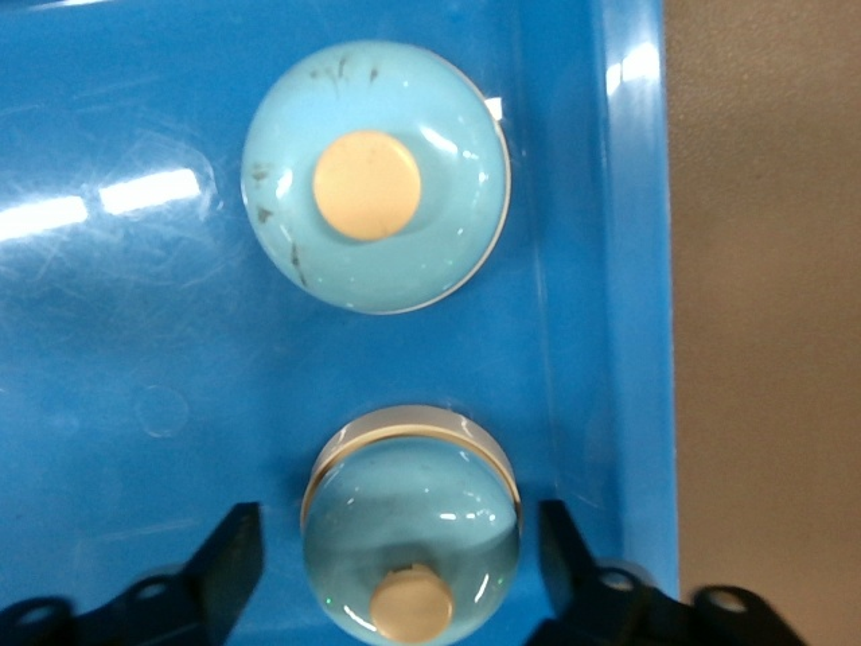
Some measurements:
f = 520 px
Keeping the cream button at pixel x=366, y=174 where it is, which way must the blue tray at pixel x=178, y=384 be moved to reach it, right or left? right
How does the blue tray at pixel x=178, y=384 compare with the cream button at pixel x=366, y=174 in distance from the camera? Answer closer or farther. farther
